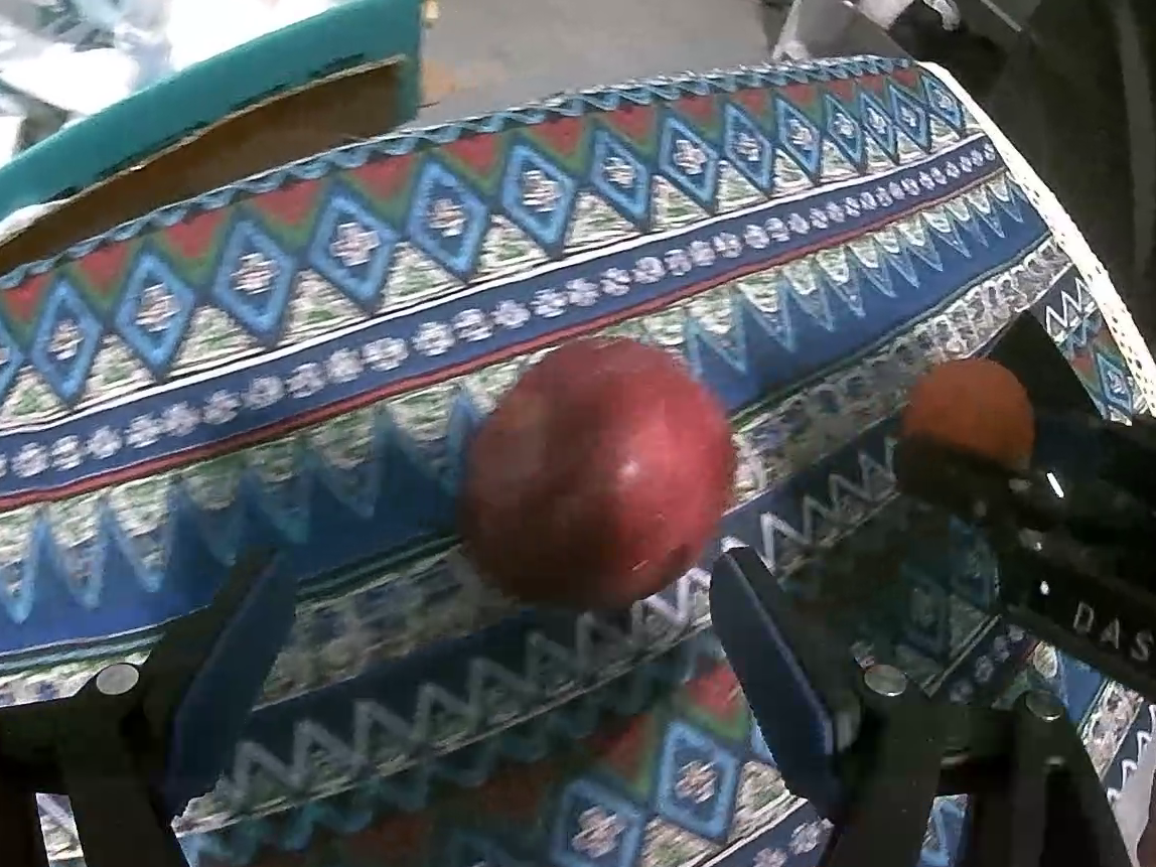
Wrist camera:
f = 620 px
Q: camera to the red apple @ column 601, row 467 distance pls
(Unit: millimeters) Roughly is fine.
A: 129 mm
Q: What's the red apple @ column 601, row 467's width in millimeters? Roughly is fine.
A: 68 mm
Q: Along the viewing direction, how far away is the teal box @ column 383, row 21 in millimeters? Roughly is fine.
A: 334 mm
